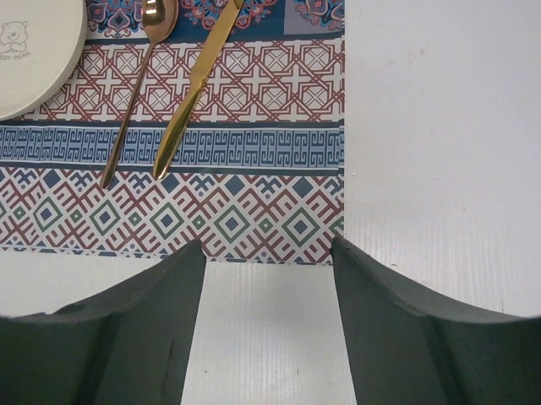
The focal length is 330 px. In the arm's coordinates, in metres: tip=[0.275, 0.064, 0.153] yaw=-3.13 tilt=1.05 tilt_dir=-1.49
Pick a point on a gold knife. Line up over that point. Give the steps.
Gold knife: at (221, 31)
Where the gripper would land: (290, 253)
Error right in the picture ≈ -0.064 m
Error up in the picture ≈ 0.217 m
Picture right, in the arm's axes = (cos(yaw), sin(yaw)) = (cos(-3.13), sin(-3.13)) = (-1.000, -0.012)
Picture up, in the arm's axes = (-sin(yaw), cos(yaw)) = (0.012, -1.000)
Move = error right * picture right + error up * picture up = -0.064 * (-1.000, -0.012) + 0.217 * (0.012, -1.000) = (0.067, -0.216) m
New position = tip + move = (0.275, 0.064) + (0.067, -0.216) = (0.342, -0.152) m
Distance to move = sqrt(0.067^2 + (-0.216)^2) = 0.226 m
Lined up before moving (within 0.02 m)? 0.226 >= 0.02, so no
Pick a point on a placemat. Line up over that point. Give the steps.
Placemat: at (252, 187)
Where the gripper would land: (290, 253)
Error right in the picture ≈ -0.033 m
Error up in the picture ≈ 0.059 m
Picture right, in the arm's axes = (cos(yaw), sin(yaw)) = (cos(-3.13), sin(-3.13)) = (-1.000, -0.012)
Picture up, in the arm's axes = (-sin(yaw), cos(yaw)) = (0.012, -1.000)
Move = error right * picture right + error up * picture up = -0.033 * (-1.000, -0.012) + 0.059 * (0.012, -1.000) = (0.034, -0.059) m
New position = tip + move = (0.275, 0.064) + (0.034, -0.059) = (0.309, 0.005) m
Distance to move = sqrt(0.034^2 + (-0.059)^2) = 0.068 m
Lined up before moving (within 0.02 m)? 0.068 >= 0.02, so no
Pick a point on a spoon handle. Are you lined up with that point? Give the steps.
Spoon handle: at (107, 175)
Where the gripper would land: (290, 253)
Error right in the picture ≈ -0.177 m
Error up in the picture ≈ 0.076 m
Picture right, in the arm's axes = (cos(yaw), sin(yaw)) = (cos(-3.13), sin(-3.13)) = (-1.000, -0.012)
Picture up, in the arm's axes = (-sin(yaw), cos(yaw)) = (0.012, -1.000)
Move = error right * picture right + error up * picture up = -0.177 * (-1.000, -0.012) + 0.076 * (0.012, -1.000) = (0.178, -0.074) m
New position = tip + move = (0.275, 0.064) + (0.178, -0.074) = (0.453, -0.010) m
Distance to move = sqrt(0.178^2 + (-0.074)^2) = 0.193 m
Lined up (within 0.02 m)? 0.193 >= 0.02, so no
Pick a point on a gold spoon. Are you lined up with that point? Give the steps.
Gold spoon: at (161, 13)
Where the gripper would land: (290, 253)
Error right in the picture ≈ -0.121 m
Error up in the picture ≈ 0.230 m
Picture right, in the arm's axes = (cos(yaw), sin(yaw)) = (cos(-3.13), sin(-3.13)) = (-1.000, -0.012)
Picture up, in the arm's axes = (-sin(yaw), cos(yaw)) = (0.012, -1.000)
Move = error right * picture right + error up * picture up = -0.121 * (-1.000, -0.012) + 0.230 * (0.012, -1.000) = (0.124, -0.229) m
New position = tip + move = (0.275, 0.064) + (0.124, -0.229) = (0.399, -0.165) m
Distance to move = sqrt(0.124^2 + (-0.229)^2) = 0.260 m
Lined up (within 0.02 m)? 0.260 >= 0.02, so no
